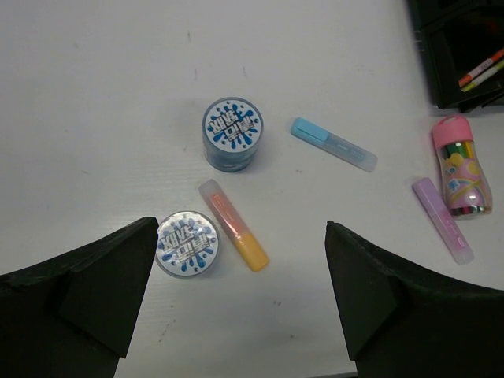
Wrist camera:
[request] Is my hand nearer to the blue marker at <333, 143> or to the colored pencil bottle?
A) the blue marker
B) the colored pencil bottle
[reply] A
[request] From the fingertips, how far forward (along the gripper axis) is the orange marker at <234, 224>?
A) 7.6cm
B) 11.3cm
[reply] B
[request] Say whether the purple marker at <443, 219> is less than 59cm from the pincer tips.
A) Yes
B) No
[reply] A
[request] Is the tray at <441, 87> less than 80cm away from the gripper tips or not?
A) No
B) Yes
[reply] B
